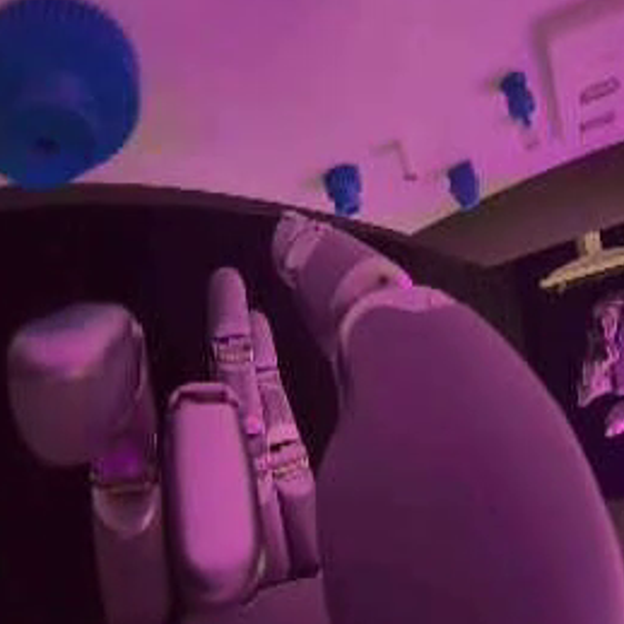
**Question:** I'm checking: the point at <249, 30> further than 4.9 cm from the camera?
[A] No
[B] Yes
**Answer:** [B]

**Question:** I'm checking: the point at <528, 203> further than 50 cm from the camera?
[A] No
[B] Yes
**Answer:** [A]

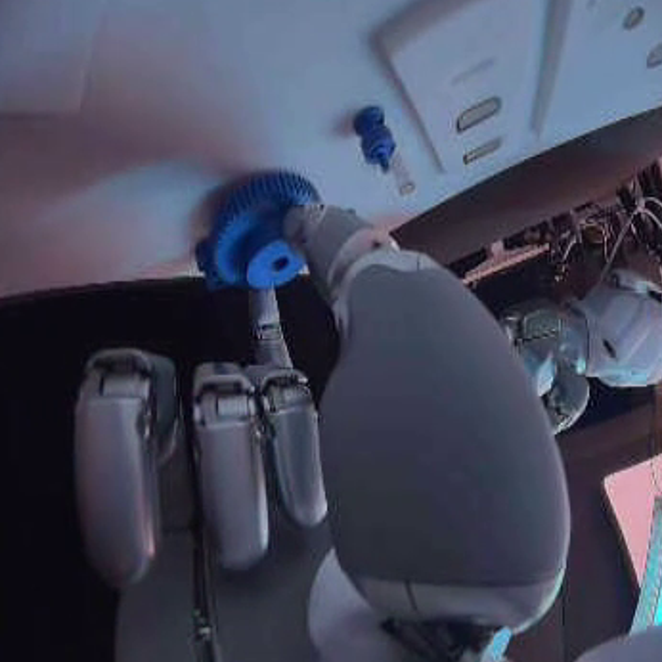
**Question:** I'm checking: the gear at <255, 228> further than 20 cm from the camera?
[A] Yes
[B] No
**Answer:** [B]

**Question:** I'm checking: the small blue peg at <375, 131> further than 6 cm from the camera?
[A] No
[B] Yes
**Answer:** [B]

